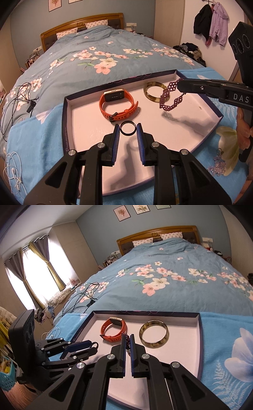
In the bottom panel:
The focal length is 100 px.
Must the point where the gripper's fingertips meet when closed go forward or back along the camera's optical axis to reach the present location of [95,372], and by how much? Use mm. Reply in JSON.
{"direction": "back", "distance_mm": 70}

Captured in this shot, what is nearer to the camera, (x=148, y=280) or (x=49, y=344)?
(x=49, y=344)

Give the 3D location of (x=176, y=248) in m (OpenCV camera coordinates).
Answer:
(0.724, -0.962, 1.041)

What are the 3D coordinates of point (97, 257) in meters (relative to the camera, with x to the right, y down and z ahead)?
(-0.852, -1.668, 2.413)

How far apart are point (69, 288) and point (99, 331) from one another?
2.306m

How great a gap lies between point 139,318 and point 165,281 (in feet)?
1.046

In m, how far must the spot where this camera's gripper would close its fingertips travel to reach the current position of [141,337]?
0.073

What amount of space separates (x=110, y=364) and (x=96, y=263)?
3.065 m

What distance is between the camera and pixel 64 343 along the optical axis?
0.163 metres

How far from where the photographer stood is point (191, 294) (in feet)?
1.067

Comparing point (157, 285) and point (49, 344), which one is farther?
point (157, 285)

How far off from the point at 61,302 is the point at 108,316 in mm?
2077

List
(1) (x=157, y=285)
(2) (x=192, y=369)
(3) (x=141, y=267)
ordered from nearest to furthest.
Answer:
(2) (x=192, y=369) < (1) (x=157, y=285) < (3) (x=141, y=267)

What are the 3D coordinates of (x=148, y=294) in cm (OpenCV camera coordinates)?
(9.3, -8.8, 41.4)

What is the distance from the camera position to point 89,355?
0.535 feet

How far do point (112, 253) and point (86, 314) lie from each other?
2.422 meters

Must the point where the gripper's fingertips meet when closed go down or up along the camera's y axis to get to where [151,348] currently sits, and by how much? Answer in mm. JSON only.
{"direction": "down", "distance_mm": 30}

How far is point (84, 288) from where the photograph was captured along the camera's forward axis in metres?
0.988

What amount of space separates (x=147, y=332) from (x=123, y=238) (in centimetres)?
233.9

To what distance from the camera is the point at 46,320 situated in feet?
4.890

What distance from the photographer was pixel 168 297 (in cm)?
36.5

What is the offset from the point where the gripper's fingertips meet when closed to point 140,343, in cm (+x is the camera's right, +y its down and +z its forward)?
(2.7, 2.4, 6.5)

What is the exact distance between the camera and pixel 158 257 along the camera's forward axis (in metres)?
0.810

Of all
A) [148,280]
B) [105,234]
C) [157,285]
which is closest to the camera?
[157,285]

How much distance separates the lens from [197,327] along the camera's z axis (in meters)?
0.159

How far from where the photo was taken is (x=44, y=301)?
172.3 centimetres
